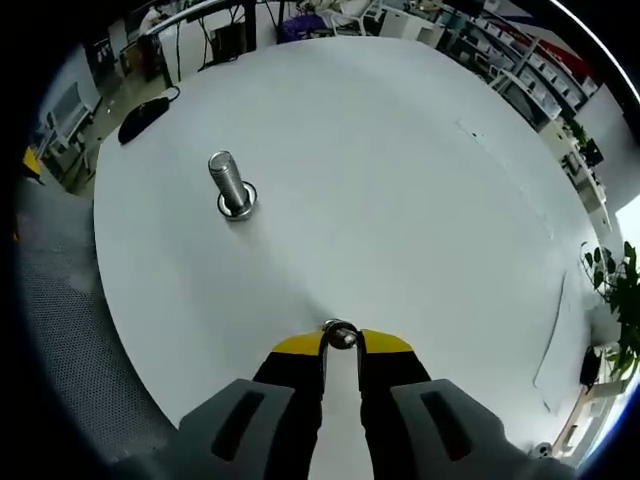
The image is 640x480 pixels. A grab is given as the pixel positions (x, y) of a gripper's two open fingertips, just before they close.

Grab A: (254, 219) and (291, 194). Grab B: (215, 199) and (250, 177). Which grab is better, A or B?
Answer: B

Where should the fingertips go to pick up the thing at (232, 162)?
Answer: [[208, 199], [254, 174]]

